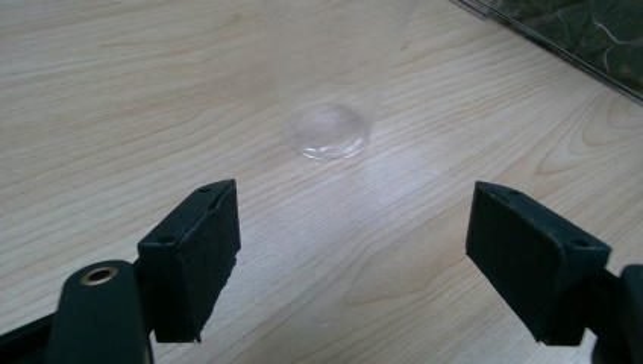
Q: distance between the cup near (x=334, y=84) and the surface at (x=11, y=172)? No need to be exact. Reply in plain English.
About 16 cm apart.
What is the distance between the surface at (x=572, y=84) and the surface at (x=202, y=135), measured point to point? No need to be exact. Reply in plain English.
Close to 25 cm.
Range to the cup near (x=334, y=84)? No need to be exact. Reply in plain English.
13 cm from the camera.
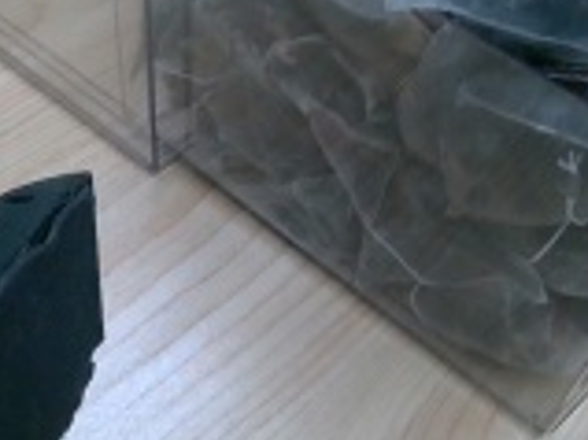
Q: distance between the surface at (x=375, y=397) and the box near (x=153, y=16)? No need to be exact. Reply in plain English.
About 12 cm apart.
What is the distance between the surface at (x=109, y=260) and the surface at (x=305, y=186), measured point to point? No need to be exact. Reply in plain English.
Close to 6 cm.
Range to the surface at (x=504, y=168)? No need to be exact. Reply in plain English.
17 cm from the camera.
